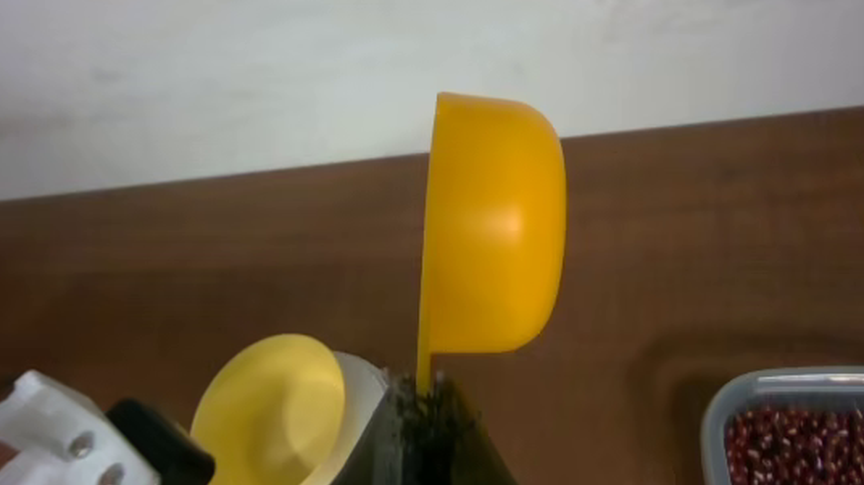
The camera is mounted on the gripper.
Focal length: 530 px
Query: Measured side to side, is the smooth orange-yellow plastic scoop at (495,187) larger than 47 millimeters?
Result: no
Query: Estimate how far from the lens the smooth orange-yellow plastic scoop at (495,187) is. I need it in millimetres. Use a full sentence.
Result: The distance between the camera and the smooth orange-yellow plastic scoop at (495,187) comes out to 99 millimeters.
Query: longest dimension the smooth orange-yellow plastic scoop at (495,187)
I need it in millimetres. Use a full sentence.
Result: The longest visible dimension of the smooth orange-yellow plastic scoop at (495,187) is 53 millimeters.
